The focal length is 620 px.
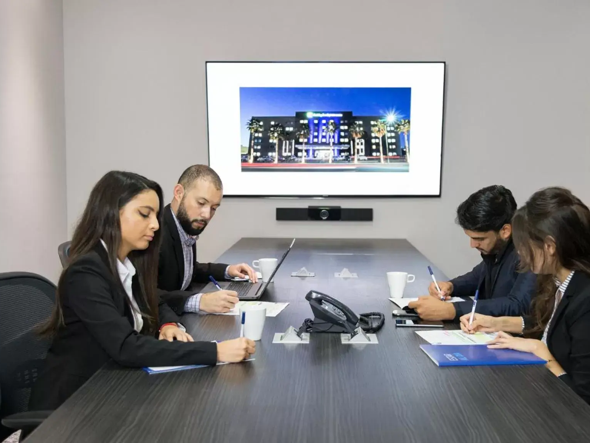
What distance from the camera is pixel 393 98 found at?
4.60 metres

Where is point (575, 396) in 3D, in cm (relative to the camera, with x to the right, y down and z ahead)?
(62, 39, 137)

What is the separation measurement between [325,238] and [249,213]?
61 centimetres

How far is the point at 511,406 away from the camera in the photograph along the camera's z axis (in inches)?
51.7

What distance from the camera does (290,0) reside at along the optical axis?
4.59m

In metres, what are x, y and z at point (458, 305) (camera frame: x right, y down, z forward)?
(0.57, 0.29, 2.15)

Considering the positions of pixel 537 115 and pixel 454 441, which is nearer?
pixel 454 441

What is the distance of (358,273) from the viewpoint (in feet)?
10.0

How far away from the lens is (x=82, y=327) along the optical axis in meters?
1.80

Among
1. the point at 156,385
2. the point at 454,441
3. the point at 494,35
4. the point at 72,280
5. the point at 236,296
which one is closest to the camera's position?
the point at 454,441

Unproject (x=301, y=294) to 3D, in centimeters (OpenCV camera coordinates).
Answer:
(3, 29, 250)

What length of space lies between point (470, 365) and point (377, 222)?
3169 millimetres

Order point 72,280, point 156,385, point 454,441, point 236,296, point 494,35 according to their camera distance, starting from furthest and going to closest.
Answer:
1. point 494,35
2. point 236,296
3. point 72,280
4. point 156,385
5. point 454,441

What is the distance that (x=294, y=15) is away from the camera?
460 centimetres

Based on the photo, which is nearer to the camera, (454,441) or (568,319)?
(454,441)

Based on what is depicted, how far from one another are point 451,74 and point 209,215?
2.50 m

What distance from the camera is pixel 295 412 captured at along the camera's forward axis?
129 centimetres

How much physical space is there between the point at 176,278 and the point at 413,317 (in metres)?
1.18

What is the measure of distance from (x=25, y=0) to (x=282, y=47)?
5.70 feet

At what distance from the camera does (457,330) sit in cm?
197

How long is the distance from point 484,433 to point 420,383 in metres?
0.30

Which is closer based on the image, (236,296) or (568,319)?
(568,319)

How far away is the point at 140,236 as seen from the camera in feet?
6.38
